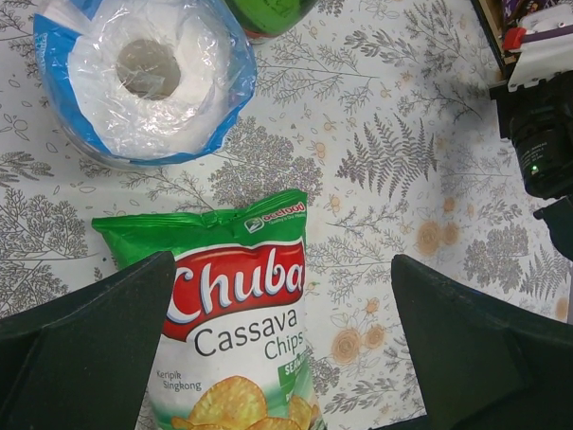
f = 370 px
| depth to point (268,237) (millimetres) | 296 |
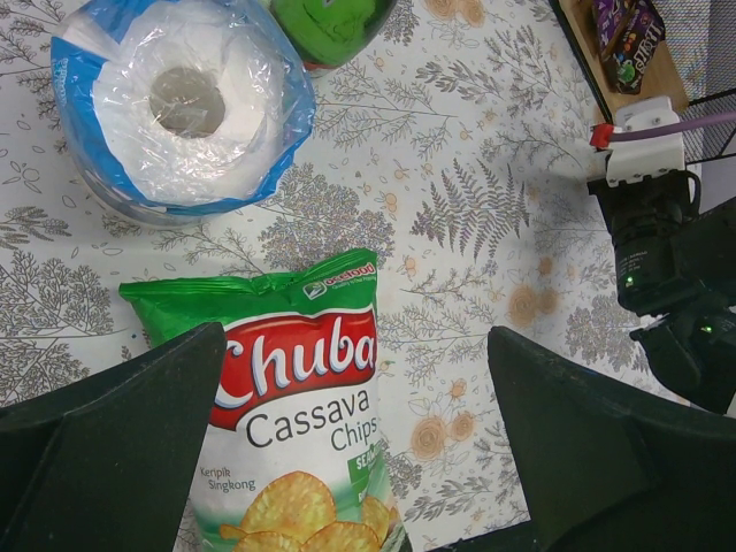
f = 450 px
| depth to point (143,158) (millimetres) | 183 |
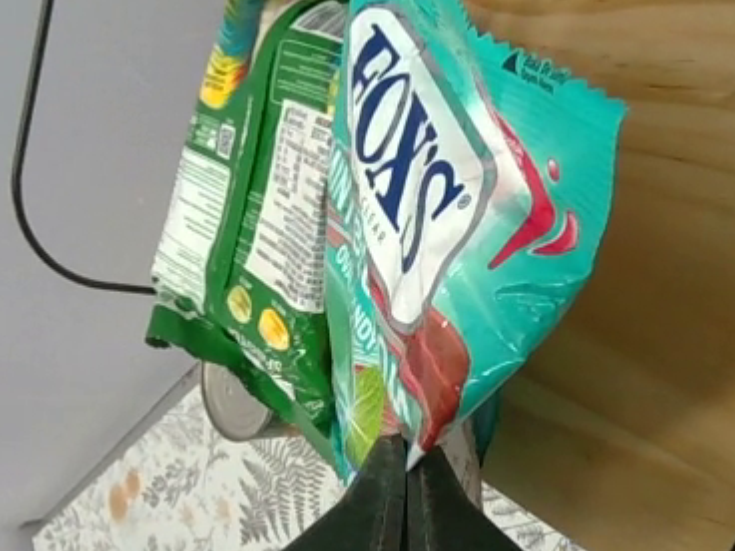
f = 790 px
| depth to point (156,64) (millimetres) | 400 |
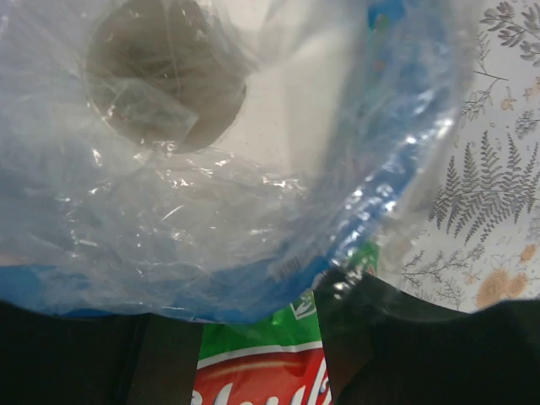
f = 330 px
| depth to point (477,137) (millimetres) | 262 |
